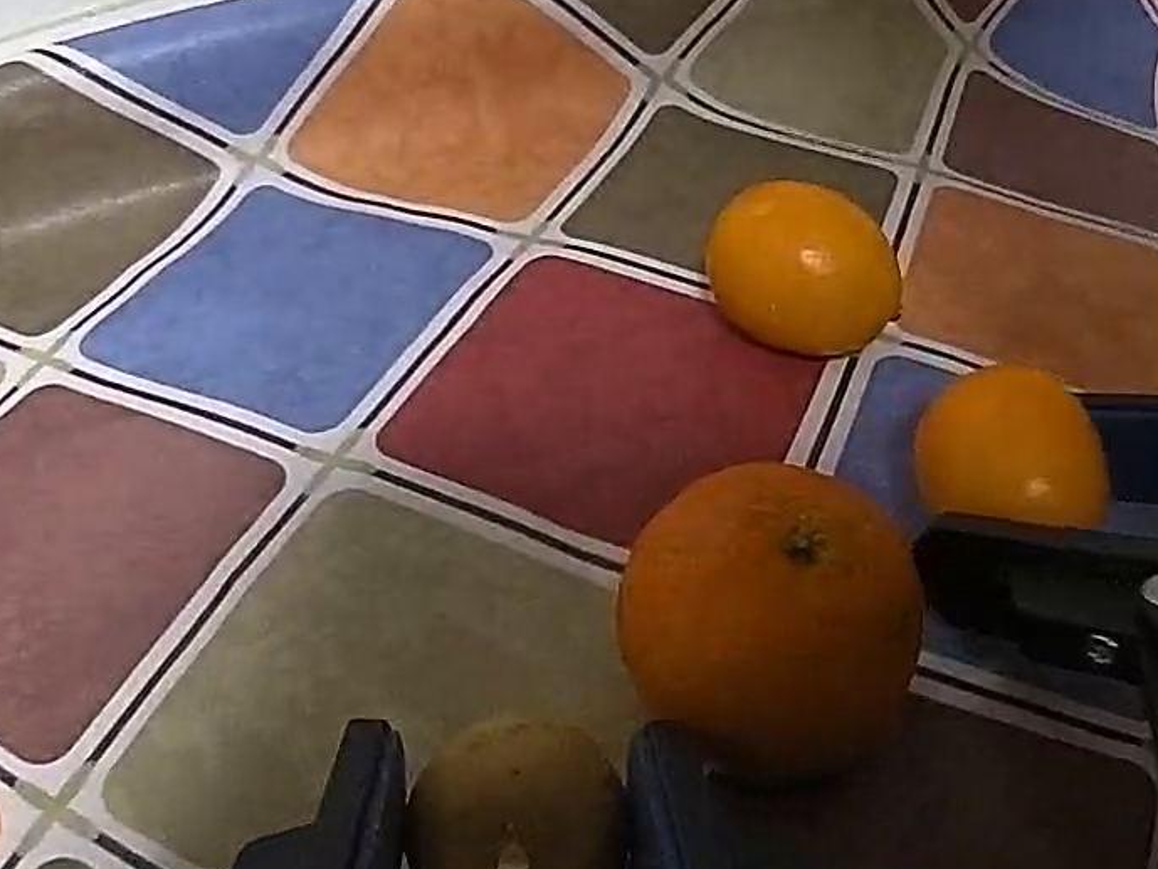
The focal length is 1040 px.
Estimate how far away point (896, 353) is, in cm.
19.7
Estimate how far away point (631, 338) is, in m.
0.20
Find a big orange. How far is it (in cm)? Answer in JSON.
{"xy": [763, 594], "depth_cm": 12.0}
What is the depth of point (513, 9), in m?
0.24
